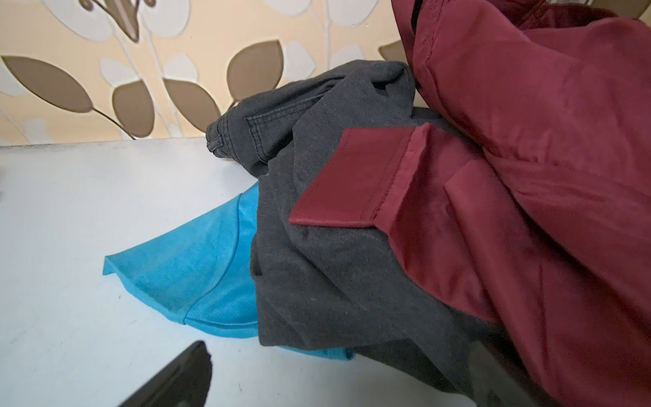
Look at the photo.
Which is nearer to the camera, would you say: the surface at (389, 204) or the surface at (178, 43)? Answer in a sentence. -> Of the surface at (389, 204) and the surface at (178, 43), nearest the camera position is the surface at (389, 204).
Is the surface at (136, 334) nearer to the camera than the surface at (32, 39), or the other way round? Answer in a sentence. -> Between the surface at (32, 39) and the surface at (136, 334), the one more in the foreground is the surface at (136, 334).
Depth reading at the surface at (66, 148) (centimetres)? Round it. Answer in a sentence. -> The surface at (66, 148) appears at a camera distance of 43 centimeters.
Quick one: depth of the surface at (492, 280) (centimetres)? Round it. Answer in a sentence. -> Looking through the camera, the surface at (492, 280) is about 12 centimeters away.
What is the depth value of the surface at (414, 64) (centimetres)? Round it. Answer in a sentence. -> Along the camera's viewing axis, the surface at (414, 64) is 19 centimeters out.
